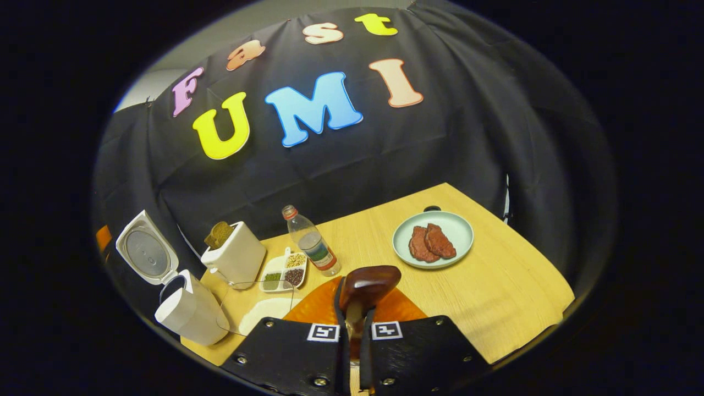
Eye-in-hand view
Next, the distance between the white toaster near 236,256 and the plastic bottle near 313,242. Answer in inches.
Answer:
11.2 inches
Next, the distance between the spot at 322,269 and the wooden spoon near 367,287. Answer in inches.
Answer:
14.4 inches
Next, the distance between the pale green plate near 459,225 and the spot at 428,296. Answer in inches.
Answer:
9.0 inches
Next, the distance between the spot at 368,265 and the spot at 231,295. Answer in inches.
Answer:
19.4 inches
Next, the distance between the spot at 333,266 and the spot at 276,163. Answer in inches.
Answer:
20.2 inches
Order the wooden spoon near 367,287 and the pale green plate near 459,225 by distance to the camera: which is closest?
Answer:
The wooden spoon
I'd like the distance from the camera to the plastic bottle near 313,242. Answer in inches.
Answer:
14.5 inches
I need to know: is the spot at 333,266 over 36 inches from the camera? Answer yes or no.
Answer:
No
